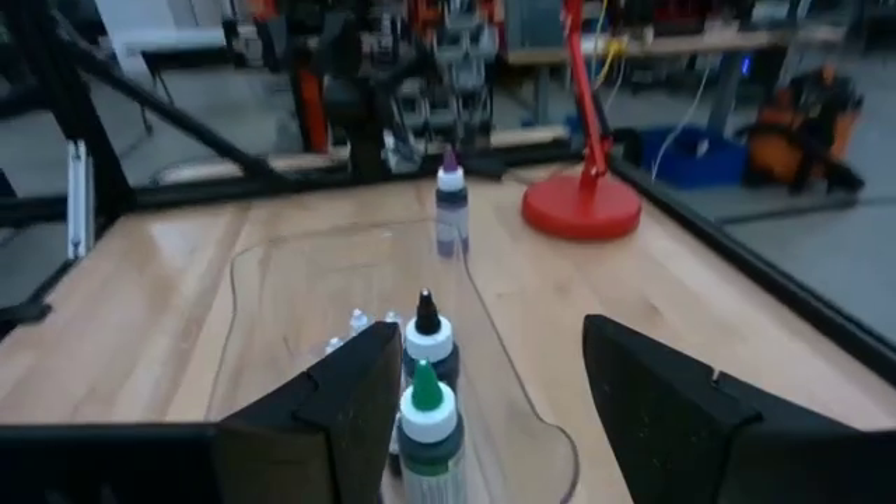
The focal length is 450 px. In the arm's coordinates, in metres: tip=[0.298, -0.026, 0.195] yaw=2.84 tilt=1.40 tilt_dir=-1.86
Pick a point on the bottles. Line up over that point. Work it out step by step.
Bottles: pixel (426, 378)
Spot straight below the gripper: below the image
Gap right in the image ≈ -0.028 m
Gap up in the image ≈ 0.074 m
Image right, in the arm's axes = (cos(yaw), sin(yaw)) = (cos(2.84), sin(2.84)) = (-0.955, 0.297)
Image up, in the arm's axes = (-sin(yaw), cos(yaw)) = (-0.297, -0.955)
Move = gap right × image right + gap up × image up = -0.028 × (-0.955, 0.297) + 0.074 × (-0.297, -0.955) = (0.005, -0.079) m
New position = tip + move = (0.298, -0.026) + (0.005, -0.079) = (0.303, -0.105) m
Length of the move = √(0.005² + (-0.079)²) = 0.079 m
Lined up already (within 0.02 m)? 0.079 ≥ 0.02, so no
